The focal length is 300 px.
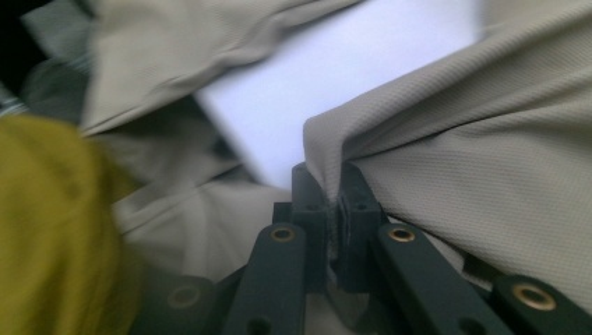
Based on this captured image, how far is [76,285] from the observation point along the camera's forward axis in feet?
0.481

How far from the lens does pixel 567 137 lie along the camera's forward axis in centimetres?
9.3

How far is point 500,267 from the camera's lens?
0.083 m

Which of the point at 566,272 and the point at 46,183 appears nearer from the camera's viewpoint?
the point at 566,272

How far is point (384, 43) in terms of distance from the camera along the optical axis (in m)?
0.146

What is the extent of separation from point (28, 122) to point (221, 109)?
171 mm

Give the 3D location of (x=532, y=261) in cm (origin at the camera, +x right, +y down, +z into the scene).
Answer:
(6.4, 2.5, 8.1)

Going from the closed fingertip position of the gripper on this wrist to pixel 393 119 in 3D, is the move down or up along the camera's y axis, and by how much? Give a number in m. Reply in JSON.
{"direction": "up", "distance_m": 0.022}

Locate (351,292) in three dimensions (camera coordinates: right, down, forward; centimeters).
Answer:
(1.4, 3.2, 7.8)

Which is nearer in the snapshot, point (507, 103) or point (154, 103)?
point (507, 103)

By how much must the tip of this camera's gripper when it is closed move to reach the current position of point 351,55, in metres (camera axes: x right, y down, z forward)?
(0.018, -0.060, 0.033)

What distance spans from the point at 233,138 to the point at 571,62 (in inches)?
4.93

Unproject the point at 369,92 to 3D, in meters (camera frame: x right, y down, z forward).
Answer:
(0.023, -0.024, 0.096)

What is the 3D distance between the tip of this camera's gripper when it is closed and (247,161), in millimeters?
34

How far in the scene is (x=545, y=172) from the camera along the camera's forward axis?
0.089 m

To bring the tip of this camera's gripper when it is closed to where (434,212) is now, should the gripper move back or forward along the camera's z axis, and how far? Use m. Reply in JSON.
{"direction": "back", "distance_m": 0.023}

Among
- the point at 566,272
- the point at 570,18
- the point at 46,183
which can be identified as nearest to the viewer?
the point at 566,272

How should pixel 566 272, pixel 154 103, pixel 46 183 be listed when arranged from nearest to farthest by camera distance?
pixel 566 272 → pixel 154 103 → pixel 46 183

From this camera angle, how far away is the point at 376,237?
6.9 cm

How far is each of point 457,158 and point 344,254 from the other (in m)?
0.047

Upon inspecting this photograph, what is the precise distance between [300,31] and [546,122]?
0.111 metres

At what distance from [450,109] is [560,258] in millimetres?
51

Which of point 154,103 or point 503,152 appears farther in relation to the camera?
point 154,103

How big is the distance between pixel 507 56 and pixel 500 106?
0.053 ft

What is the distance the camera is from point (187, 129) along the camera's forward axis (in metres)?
0.176

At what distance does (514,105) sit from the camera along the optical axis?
98 millimetres

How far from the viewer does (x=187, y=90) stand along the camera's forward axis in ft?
0.463
